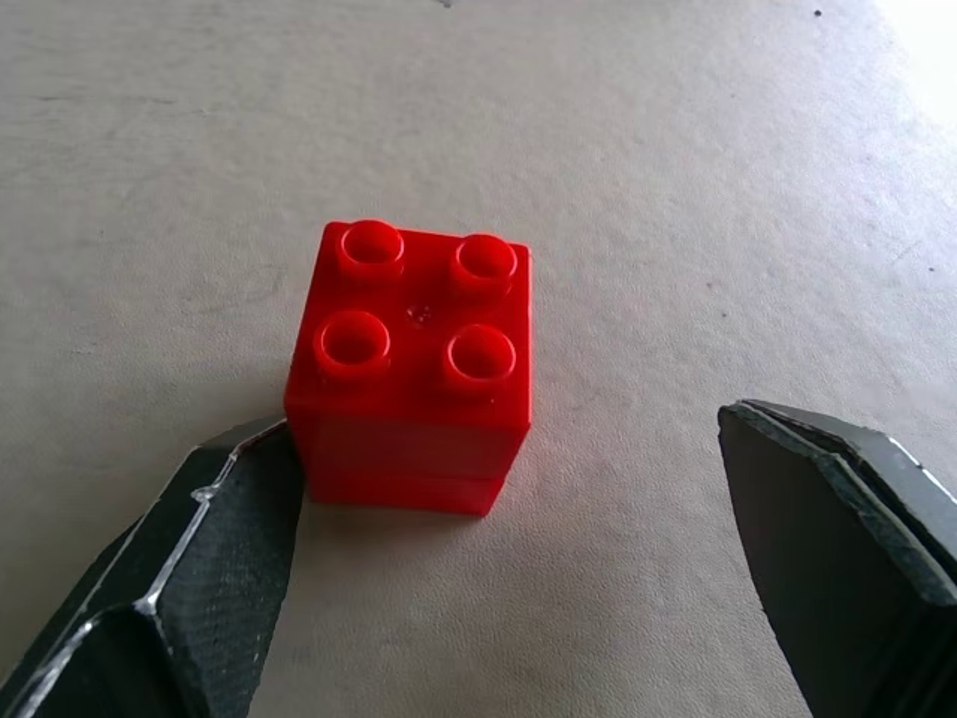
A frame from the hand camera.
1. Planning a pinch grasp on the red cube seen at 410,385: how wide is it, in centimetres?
3.1 centimetres.
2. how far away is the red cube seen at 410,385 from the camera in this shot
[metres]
0.078 metres.
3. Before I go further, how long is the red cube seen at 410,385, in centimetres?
4.5 centimetres.
